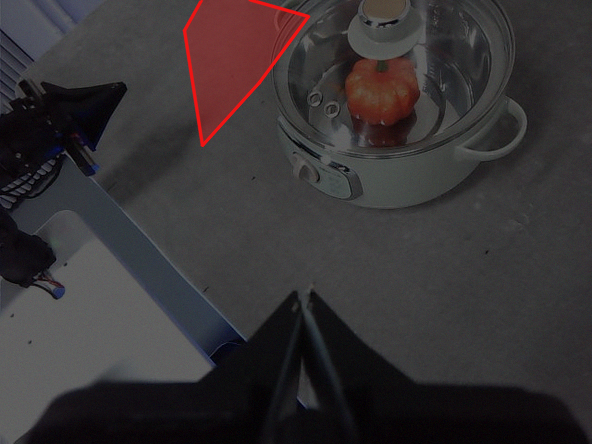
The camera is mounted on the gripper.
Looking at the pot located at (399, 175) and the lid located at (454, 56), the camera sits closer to the pot.
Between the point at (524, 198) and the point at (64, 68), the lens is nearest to the point at (524, 198).
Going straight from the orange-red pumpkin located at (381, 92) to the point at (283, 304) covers 14.7 inches.
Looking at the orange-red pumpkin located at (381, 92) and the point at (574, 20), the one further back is the point at (574, 20).
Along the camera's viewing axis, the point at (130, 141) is 24.5 inches out.
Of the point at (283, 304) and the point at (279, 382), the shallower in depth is the point at (279, 382).
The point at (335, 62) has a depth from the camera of 20.5 inches.
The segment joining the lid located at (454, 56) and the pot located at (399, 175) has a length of 6.9 inches.
